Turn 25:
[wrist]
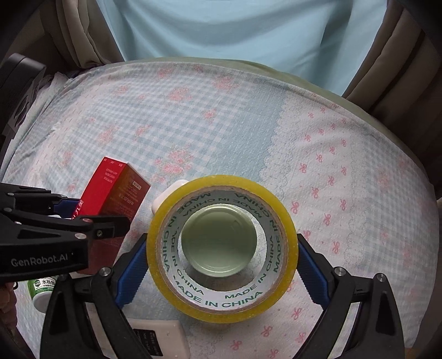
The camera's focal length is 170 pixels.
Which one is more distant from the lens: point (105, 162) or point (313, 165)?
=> Point (313, 165)
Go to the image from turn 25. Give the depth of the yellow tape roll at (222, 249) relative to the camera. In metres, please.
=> 0.144 m
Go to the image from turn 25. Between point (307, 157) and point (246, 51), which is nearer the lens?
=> Point (307, 157)
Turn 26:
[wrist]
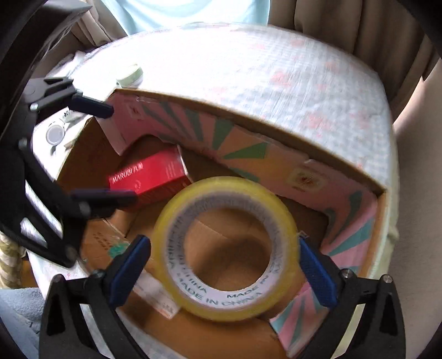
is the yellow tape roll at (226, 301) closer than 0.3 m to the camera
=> Yes
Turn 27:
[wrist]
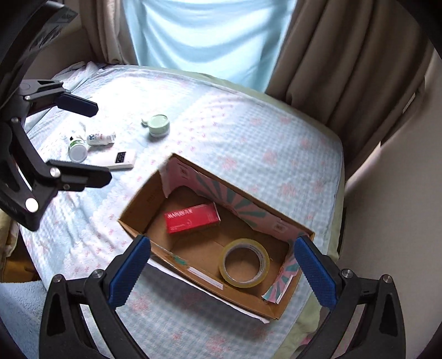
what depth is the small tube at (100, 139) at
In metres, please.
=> 0.418 m
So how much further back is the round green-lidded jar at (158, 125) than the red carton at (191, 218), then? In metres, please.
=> 0.125 m
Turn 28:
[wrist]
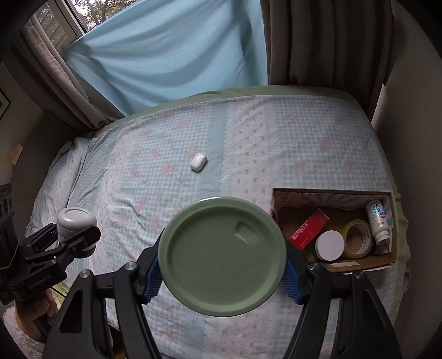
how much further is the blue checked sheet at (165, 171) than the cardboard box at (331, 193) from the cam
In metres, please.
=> 0.263 m
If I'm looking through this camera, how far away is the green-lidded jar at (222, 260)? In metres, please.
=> 0.081 m
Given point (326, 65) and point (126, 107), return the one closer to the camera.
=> Point (326, 65)
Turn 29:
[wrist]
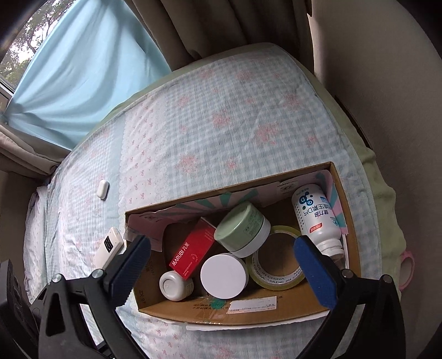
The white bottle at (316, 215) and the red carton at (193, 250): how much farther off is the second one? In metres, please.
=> 0.081 m
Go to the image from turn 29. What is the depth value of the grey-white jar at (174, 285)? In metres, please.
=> 0.239 m
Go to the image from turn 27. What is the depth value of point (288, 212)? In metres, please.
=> 0.387 m
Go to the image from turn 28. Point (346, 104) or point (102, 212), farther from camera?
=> Point (102, 212)
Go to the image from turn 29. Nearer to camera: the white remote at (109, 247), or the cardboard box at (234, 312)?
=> The cardboard box
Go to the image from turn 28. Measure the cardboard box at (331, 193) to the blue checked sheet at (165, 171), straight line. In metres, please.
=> 0.508 m
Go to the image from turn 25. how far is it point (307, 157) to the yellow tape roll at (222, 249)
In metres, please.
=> 0.177 m
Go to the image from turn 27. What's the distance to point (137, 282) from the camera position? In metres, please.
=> 0.281 m
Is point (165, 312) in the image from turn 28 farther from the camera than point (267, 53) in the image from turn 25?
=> No
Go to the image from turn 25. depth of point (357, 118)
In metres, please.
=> 0.247 m
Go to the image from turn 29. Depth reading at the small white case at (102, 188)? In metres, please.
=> 0.422 m
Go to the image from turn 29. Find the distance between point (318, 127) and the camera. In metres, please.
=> 0.275 m
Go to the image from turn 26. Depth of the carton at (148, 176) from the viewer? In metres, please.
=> 0.176 m
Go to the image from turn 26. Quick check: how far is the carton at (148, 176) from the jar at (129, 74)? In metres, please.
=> 0.293 m
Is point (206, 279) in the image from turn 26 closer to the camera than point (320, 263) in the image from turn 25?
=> No
